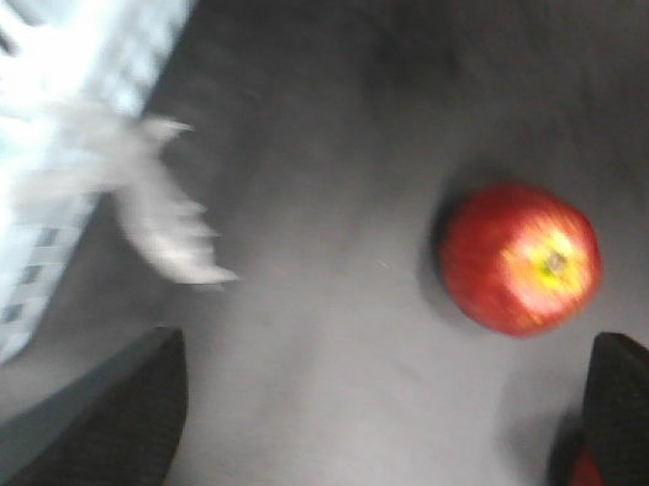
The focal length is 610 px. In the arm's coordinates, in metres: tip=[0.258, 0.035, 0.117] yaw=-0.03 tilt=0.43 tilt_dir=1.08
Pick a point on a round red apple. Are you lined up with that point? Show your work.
Round red apple: at (521, 263)
Spot straight below the gripper: (305, 277)
Gap right in the image ≈ 0.094 m
Gap up in the image ≈ 0.013 m
Image right, in the arm's axes = (cos(yaw), sin(yaw)) = (cos(-0.03), sin(-0.03)) = (1.000, -0.030)
Image up, in the arm's axes = (-sin(yaw), cos(yaw)) = (0.030, 1.000)
Move = gap right * image right + gap up * image up = 0.094 * (1.000, -0.030) + 0.013 * (0.030, 1.000) = (0.094, 0.010) m
New position = tip + move = (0.258, 0.035) + (0.094, 0.010) = (0.352, 0.045) m
Distance to move = sqrt(0.094^2 + 0.010^2) = 0.095 m
Lined up (within 0.02 m)? 0.095 >= 0.02, so no
